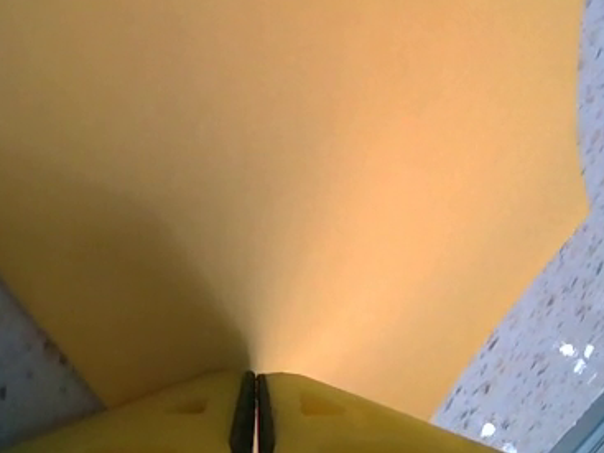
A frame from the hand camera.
1. Which one is closer up, the paper @ (x=211, y=71) or the rail @ (x=594, y=445)?
The nearer one is the paper.
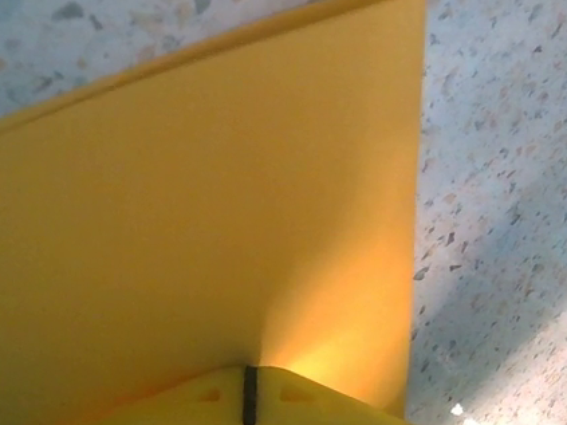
2. Which one is closer up, the spot at pixel (x=326, y=197) or the speckled table @ (x=539, y=85)?
The nearer one is the spot at pixel (x=326, y=197).
